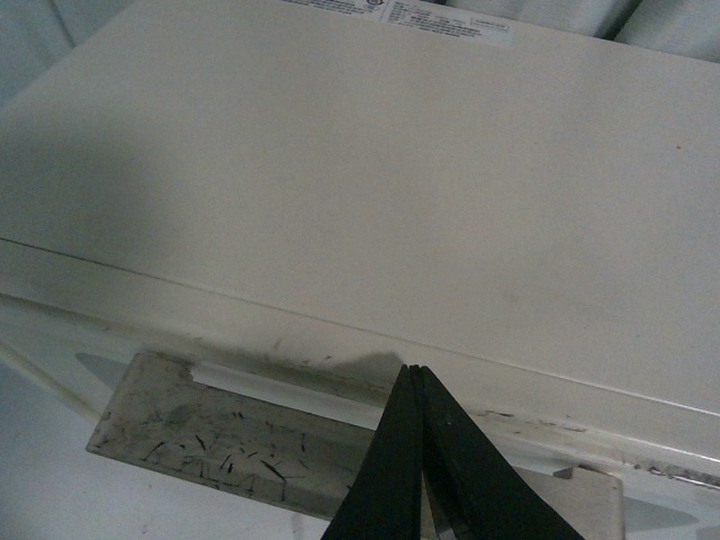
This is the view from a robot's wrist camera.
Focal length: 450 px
[request] distance camera the surface at x=11, y=125
[reply] 151 mm.
[request] How far into the scene is the scratched handle located at x=215, y=432, counting from the camera?
[reply] 115 mm.
[request] Length of the straight line joining the surface at x=520, y=26 and the scratched handle located at x=215, y=432?
[reply] 226 mm.
[request] What's the distance to the surface at x=442, y=428 from the camera position?
[reply] 78 mm.
[request] Using depth, how far is the surface at x=11, y=125 from the surface at x=691, y=439?
[reply] 222 mm.
[request] distance from camera to the surface at x=691, y=439?
[reply] 105 mm.
[request] Camera distance of the surface at x=631, y=464?
[reply] 107 mm.
[request] how far away is the surface at x=42, y=289 from the camera in this shot
[reply] 116 mm.
